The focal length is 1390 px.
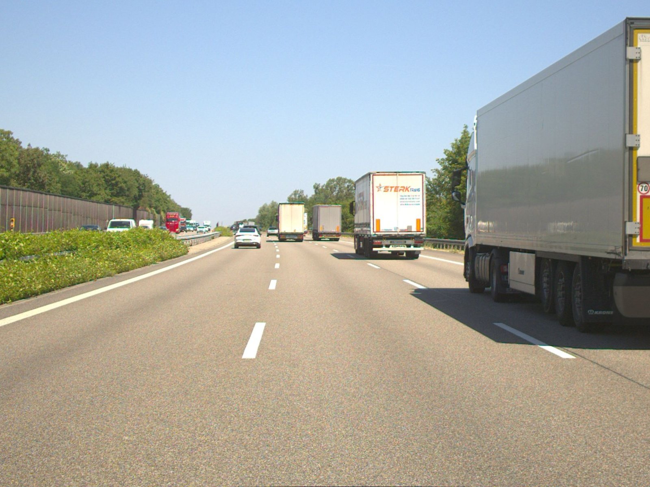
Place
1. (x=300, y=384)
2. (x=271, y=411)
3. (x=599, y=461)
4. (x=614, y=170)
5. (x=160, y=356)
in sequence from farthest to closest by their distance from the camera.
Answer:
(x=614, y=170)
(x=160, y=356)
(x=300, y=384)
(x=271, y=411)
(x=599, y=461)

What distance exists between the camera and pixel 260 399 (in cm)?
1234

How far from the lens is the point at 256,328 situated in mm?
20798

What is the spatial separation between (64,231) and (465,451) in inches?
1400

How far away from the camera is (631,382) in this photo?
540 inches

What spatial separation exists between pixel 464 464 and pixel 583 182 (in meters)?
11.3

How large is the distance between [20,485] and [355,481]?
197cm

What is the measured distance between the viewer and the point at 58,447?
966 centimetres

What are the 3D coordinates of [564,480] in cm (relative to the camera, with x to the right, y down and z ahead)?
(145, 143, 840)

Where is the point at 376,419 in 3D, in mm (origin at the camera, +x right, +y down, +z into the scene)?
(413, 1400, 11146)

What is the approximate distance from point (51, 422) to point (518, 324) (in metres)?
12.2

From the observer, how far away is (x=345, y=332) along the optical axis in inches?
787

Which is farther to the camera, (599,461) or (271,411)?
(271,411)

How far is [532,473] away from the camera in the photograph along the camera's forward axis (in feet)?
28.5

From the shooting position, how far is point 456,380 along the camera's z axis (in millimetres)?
14043

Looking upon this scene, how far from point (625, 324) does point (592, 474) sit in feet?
31.9

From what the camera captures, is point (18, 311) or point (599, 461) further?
point (18, 311)

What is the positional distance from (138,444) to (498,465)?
2.57m

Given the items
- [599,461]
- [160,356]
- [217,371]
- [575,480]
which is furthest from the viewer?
[160,356]

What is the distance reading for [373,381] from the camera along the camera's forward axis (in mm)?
13815

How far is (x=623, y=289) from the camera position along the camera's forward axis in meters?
18.1

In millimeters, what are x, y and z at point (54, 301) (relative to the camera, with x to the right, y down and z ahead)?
(-5404, 1154, 27881)

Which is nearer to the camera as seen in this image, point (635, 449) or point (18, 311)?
point (635, 449)
